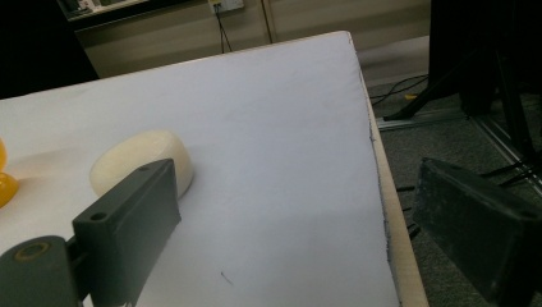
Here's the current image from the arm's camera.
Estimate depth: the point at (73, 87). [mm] 518
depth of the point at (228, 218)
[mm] 175
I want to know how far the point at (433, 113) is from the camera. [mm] 1399
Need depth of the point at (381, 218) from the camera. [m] 0.149
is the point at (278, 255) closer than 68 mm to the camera No
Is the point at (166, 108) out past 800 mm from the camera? No
